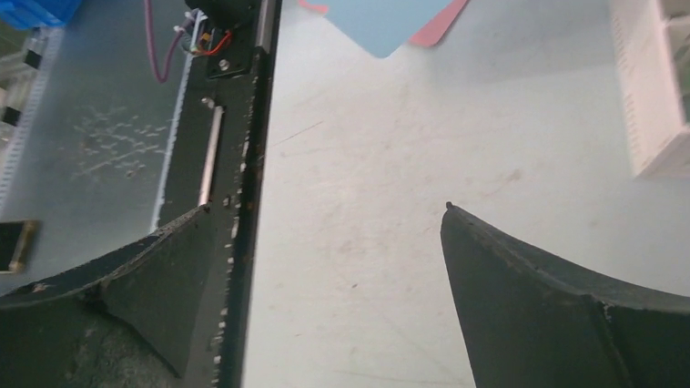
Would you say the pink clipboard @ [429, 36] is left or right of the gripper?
right
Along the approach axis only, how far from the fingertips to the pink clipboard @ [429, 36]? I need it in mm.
307
